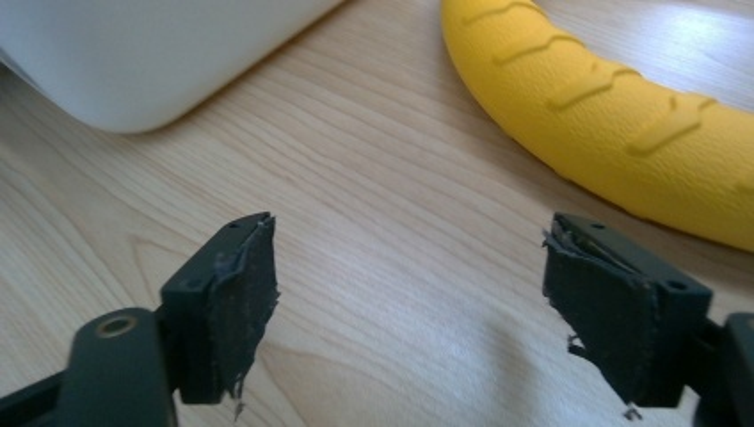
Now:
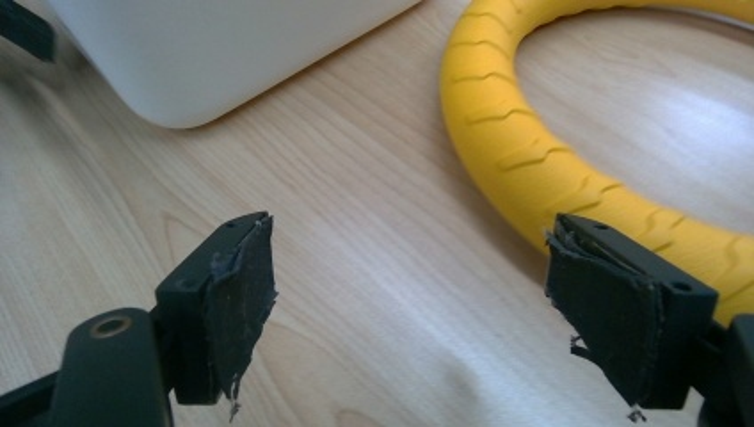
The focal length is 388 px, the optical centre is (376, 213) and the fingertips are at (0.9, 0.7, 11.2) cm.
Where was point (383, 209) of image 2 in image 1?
[407, 187]
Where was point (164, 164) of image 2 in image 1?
[123, 178]
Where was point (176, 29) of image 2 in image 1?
out of view
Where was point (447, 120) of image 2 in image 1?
[462, 74]
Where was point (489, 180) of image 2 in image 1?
[539, 126]
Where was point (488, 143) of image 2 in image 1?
[531, 80]
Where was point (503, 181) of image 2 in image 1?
[559, 122]
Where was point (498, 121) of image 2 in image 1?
[539, 53]
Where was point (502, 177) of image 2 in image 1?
[557, 116]
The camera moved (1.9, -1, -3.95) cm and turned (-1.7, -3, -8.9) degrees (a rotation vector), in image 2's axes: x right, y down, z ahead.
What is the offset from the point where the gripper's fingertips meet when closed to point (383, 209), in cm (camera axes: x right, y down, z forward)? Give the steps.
Match in image 1: (407, 187)
Lens distortion: small
Corrected for the turn = (407, 187) rotated by (1.7, 3, 8.9) degrees = (432, 182)
Disparity in x = 432 - 383 = 49 px
Pixels from centre = 432 - 376 = 56 px
Depth = (focal length * move right - pixels from centre * move ahead) / disparity = (388 * 1.9 - 56 * (-3.95)) / 49 = (737.2 - (-221.2)) / 49 = 958.4 / 49 = 19.6 cm
Right of the camera = (x - centre x) * depth / focal length = (383 - 376) * 19.6 / 388 = 0.4 cm
Down from the camera = (y - centre y) * depth / focal length = (209 - 213) * 19.6 / 388 = -0.2 cm
From the fingertips = (right, down, depth) - fingertips = (0.4, -0.2, 19.6) - (0.9, 0.7, 11.2) = (-0.5, -0.9, 8.4) cm
Between the fingers? no
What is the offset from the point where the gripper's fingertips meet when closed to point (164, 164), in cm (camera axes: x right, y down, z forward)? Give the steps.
Match in image 1: (123, 178)
Lens distortion: small
Corrected for the turn = (123, 178) rotated by (1.7, 3, 8.9) degrees = (159, 131)
Disparity in y = 131 - 164 = -33 px
Pixels from centre = 131 - 213 = -82 px
Depth = (focal length * move down - pixels from centre * move ahead) / disparity = (388 * (-1) - (-82) * (-3.95)) / (-33) = (-388 - 323.9) / (-33) = -711.9 / (-33) = 21.6 cm
Right of the camera = (x - centre x) * depth / focal length = (164 - 376) * 21.6 / 388 = -11.8 cm
Down from the camera = (y - centre y) * depth / focal length = (164 - 213) * 21.6 / 388 = -2.7 cm
From the fingertips = (right, down, depth) - fingertips = (-11.8, -2.7, 21.6) - (0.9, 0.7, 11.2) = (-12.7, -3.4, 10.4) cm
Between the fingers? no
